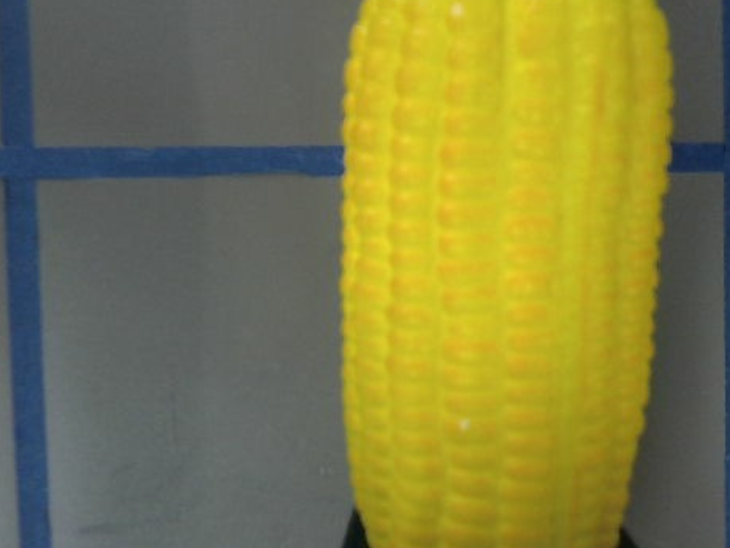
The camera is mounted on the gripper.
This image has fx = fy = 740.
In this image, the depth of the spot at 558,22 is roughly 9 centimetres.
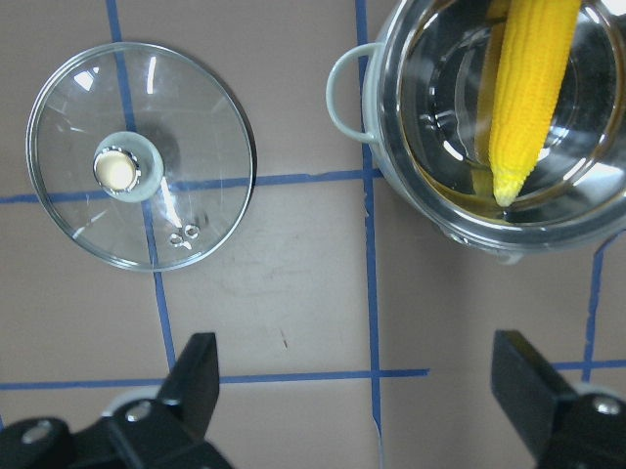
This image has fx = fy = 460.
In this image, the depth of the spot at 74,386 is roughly 55 centimetres.
